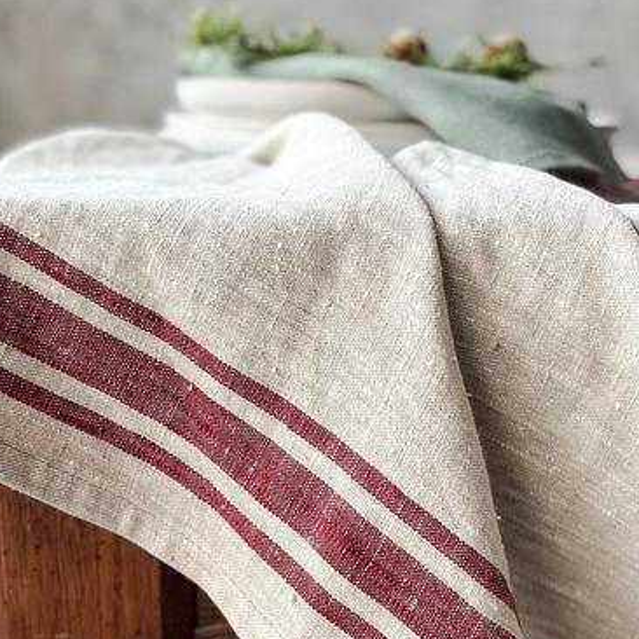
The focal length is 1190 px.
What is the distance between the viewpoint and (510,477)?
17.9 inches

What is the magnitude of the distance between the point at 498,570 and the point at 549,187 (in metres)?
0.16

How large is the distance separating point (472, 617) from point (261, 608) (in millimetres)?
75

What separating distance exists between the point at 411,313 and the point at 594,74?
1081 mm

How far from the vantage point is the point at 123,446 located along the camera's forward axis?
43 cm

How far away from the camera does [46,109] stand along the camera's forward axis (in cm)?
143

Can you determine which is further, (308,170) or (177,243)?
(308,170)

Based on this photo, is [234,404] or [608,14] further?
[608,14]

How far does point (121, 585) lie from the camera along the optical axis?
467mm

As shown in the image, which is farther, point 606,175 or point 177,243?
point 606,175

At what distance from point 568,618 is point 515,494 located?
54mm

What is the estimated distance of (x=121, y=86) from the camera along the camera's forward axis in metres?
1.43

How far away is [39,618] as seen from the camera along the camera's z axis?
470mm

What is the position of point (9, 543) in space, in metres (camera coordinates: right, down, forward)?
(-0.12, 0.09, 0.47)

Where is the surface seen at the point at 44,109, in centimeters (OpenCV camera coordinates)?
(-33, -25, 143)

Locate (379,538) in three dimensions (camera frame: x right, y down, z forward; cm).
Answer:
(2, 8, 42)

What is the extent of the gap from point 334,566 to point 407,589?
0.09ft

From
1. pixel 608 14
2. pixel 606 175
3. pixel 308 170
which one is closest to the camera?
pixel 308 170

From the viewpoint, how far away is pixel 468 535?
406 millimetres

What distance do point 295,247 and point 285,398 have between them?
0.06m

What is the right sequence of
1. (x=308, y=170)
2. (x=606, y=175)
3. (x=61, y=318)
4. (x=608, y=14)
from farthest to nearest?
(x=608, y=14) → (x=606, y=175) → (x=308, y=170) → (x=61, y=318)

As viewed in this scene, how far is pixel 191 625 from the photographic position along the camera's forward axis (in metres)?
0.49

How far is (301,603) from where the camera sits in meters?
0.42
